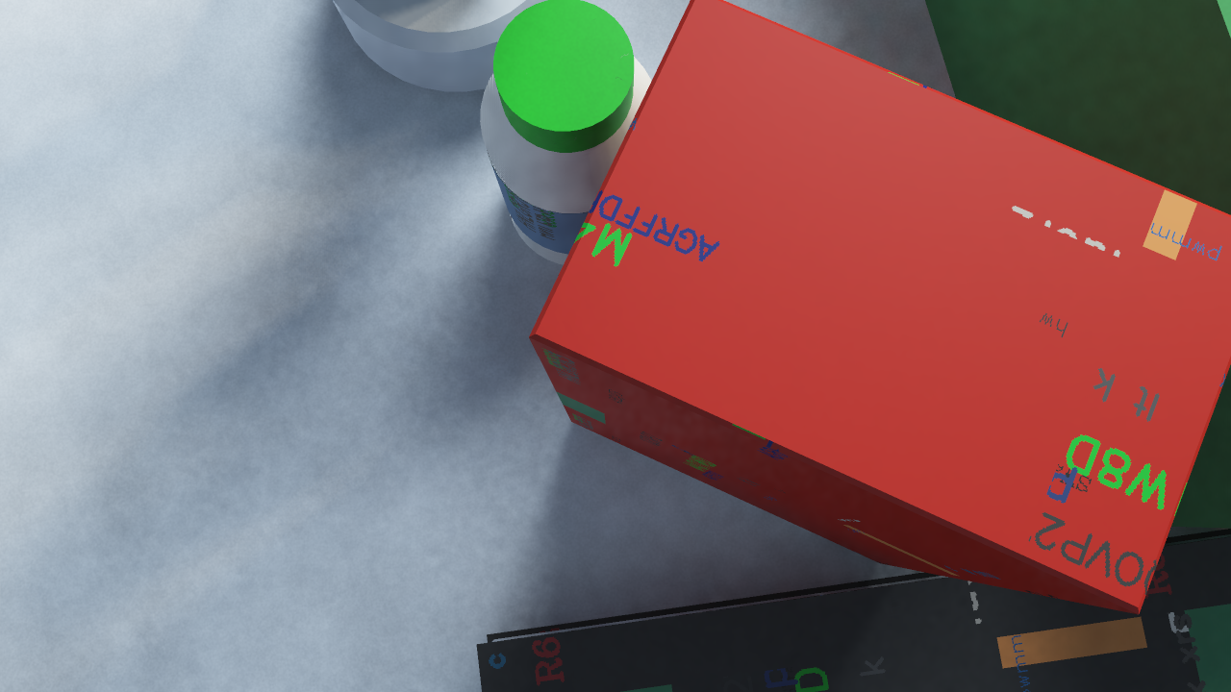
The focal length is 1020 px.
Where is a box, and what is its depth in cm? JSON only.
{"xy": [894, 316], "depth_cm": 15.3}
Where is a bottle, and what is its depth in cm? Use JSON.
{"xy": [558, 116], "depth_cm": 21.5}
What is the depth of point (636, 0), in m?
0.320
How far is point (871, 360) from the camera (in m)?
0.152
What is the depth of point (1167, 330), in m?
0.153
